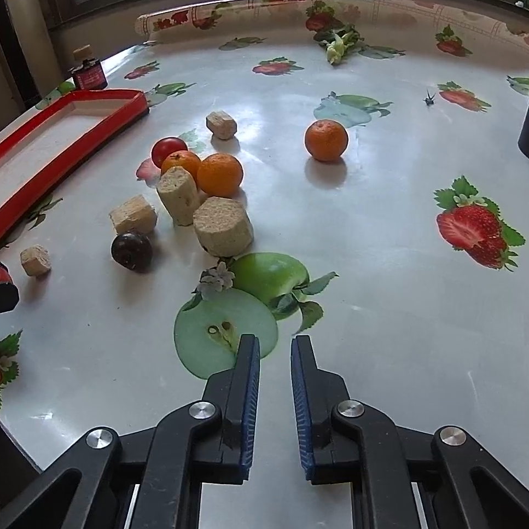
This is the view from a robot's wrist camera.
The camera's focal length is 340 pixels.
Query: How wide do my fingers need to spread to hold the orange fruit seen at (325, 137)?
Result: 3.5 cm.
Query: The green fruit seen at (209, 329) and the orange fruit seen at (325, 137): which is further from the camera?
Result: The orange fruit.
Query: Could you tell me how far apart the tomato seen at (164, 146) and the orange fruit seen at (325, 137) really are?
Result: 13.6 cm.
